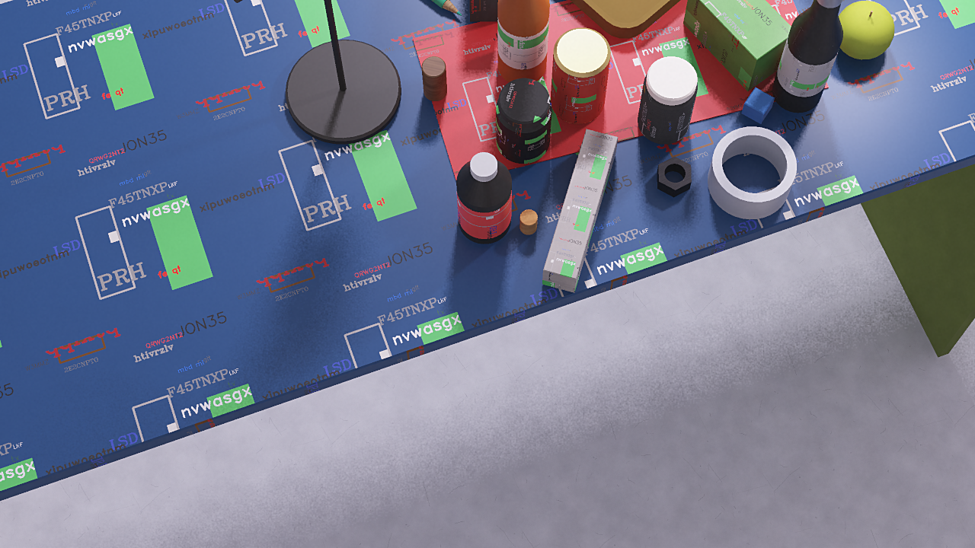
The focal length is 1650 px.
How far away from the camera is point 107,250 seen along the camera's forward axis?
1.936 m

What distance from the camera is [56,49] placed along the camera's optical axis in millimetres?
2041

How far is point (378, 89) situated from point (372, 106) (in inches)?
0.95

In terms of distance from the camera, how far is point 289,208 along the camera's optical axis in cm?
195.6

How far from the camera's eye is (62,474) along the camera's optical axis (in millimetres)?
1842

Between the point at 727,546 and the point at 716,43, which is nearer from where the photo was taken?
the point at 716,43

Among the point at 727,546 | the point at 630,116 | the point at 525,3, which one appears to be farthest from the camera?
the point at 727,546

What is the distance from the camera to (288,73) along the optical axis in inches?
79.77

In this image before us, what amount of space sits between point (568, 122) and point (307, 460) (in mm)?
971

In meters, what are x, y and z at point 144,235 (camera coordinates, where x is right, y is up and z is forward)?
(-0.404, 0.045, 1.943)

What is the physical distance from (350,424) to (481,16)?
3.097ft

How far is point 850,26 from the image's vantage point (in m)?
1.981

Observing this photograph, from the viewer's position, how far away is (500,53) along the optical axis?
197.4 cm

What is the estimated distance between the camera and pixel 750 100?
6.481 feet

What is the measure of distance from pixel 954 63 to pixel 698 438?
0.921 meters

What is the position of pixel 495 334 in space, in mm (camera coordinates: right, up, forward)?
(14, -103, 2817)

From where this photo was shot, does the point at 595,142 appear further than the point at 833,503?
No
